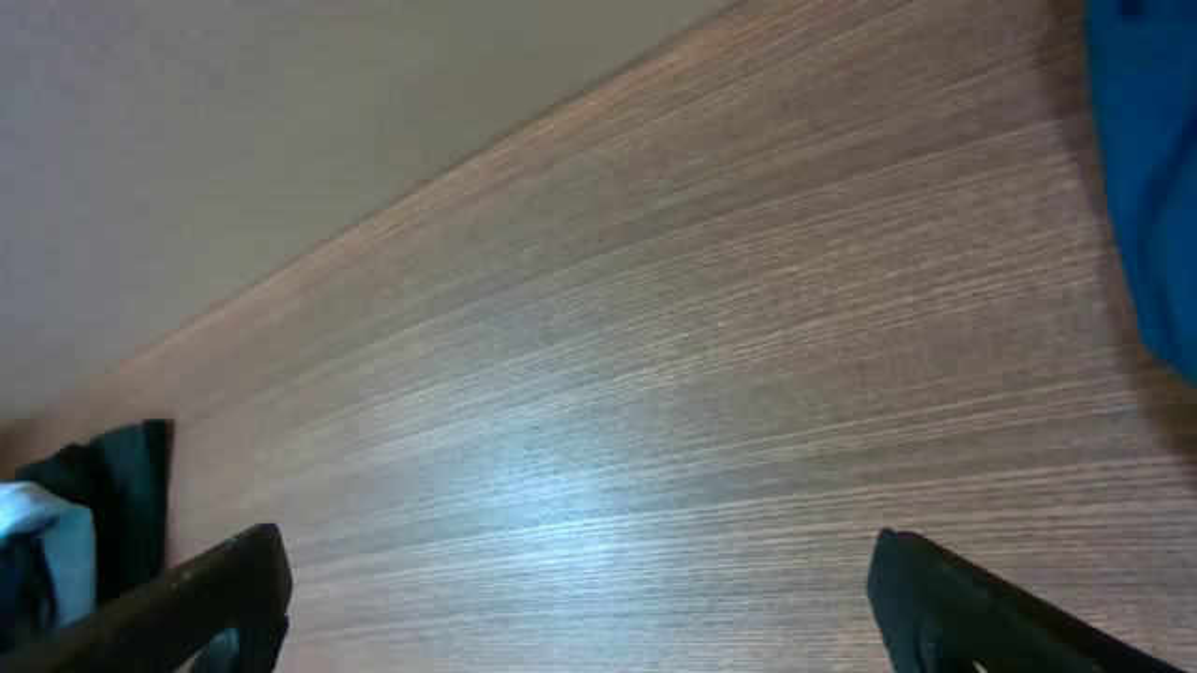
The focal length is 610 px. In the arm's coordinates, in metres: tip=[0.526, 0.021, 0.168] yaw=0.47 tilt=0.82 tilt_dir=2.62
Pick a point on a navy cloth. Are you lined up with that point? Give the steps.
Navy cloth: pixel (1166, 146)
Where the gripper would land if it went straight down: (818, 507)
Offset right in the picture ≈ 0.118 m
Offset up in the picture ≈ 0.114 m
Picture right, in the arm's axes = (cos(yaw), sin(yaw)) = (cos(0.47), sin(0.47)) = (0.892, 0.453)
Picture up, in the arm's axes = (-sin(yaw), cos(yaw)) = (-0.453, 0.892)
Move = offset right * picture right + offset up * picture up = 0.118 * (0.892, 0.453) + 0.114 * (-0.453, 0.892) = (0.054, 0.155) m
New position = tip + move = (0.526, 0.021) + (0.054, 0.155) = (0.580, 0.176) m
Length of the move = sqrt(0.054^2 + 0.155^2) = 0.164 m
Lined up (within 0.02 m)? 0.164 >= 0.02, so no
